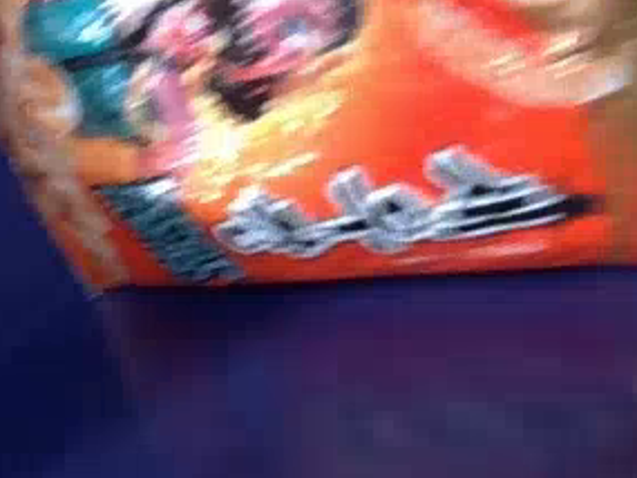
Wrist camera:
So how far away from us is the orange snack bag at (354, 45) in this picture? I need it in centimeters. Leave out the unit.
20.9
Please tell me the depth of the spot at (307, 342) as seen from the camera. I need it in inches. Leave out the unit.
10.1
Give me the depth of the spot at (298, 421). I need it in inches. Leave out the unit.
8.9
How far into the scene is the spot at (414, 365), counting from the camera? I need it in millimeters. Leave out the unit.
231
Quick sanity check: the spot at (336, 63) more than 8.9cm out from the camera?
Yep.
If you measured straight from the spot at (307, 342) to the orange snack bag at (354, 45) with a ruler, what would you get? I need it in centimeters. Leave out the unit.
8.9
